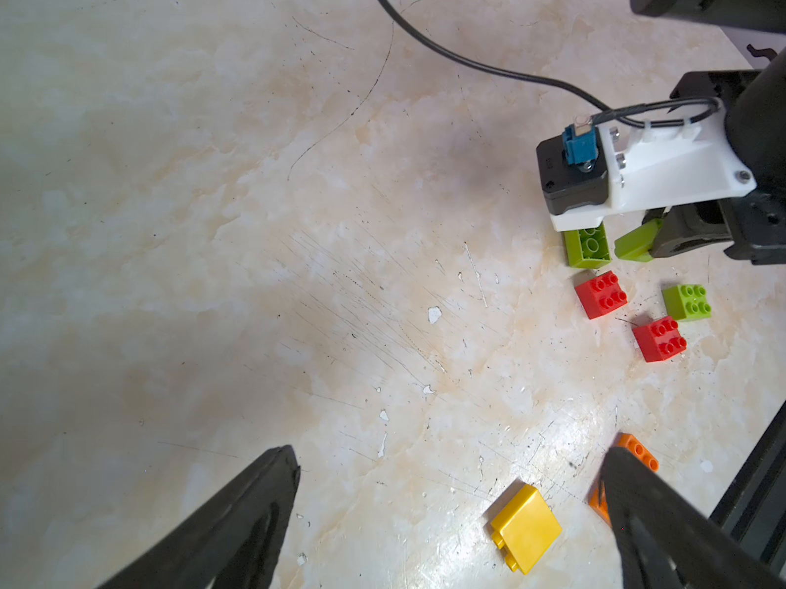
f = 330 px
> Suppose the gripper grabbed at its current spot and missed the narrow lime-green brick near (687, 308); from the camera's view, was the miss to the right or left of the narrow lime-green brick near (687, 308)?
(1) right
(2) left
2
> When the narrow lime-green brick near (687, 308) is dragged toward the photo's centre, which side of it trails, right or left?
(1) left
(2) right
2
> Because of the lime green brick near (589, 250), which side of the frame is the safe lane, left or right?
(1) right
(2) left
2
